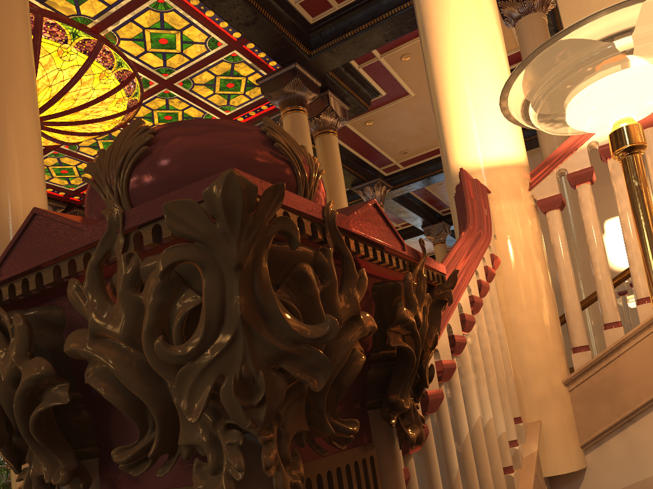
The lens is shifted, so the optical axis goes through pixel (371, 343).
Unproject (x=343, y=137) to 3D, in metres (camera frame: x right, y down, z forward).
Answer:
(-0.55, -3.79, 10.20)

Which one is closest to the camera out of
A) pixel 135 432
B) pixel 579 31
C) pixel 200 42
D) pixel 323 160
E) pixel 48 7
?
pixel 135 432

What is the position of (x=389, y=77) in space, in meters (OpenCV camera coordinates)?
(0.25, -4.12, 8.58)

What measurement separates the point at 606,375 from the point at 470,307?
0.79 metres

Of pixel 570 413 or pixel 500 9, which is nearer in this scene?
pixel 570 413

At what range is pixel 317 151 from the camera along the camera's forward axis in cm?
829

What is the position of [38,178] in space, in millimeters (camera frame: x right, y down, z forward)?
(-2316, -1143, 3846)

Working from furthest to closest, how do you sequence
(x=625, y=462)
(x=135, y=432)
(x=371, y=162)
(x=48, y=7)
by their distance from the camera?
(x=371, y=162) > (x=48, y=7) > (x=625, y=462) > (x=135, y=432)

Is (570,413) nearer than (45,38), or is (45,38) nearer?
(570,413)

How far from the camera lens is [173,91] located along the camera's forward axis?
7883 mm

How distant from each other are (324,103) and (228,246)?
27.6ft

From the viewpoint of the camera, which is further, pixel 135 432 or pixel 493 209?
pixel 493 209

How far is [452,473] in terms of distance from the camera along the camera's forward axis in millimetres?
1313

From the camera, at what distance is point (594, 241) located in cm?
215

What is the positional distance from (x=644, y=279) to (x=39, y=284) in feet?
6.73

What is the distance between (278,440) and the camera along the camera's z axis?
1.59ft

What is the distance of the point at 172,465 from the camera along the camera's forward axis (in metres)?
0.49

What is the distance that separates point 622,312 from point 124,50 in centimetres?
961

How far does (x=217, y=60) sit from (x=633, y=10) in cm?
750

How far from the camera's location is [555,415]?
2097mm

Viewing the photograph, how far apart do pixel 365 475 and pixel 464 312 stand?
3.18ft

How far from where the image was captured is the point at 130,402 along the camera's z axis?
475mm

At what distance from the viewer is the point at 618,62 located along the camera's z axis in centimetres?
128
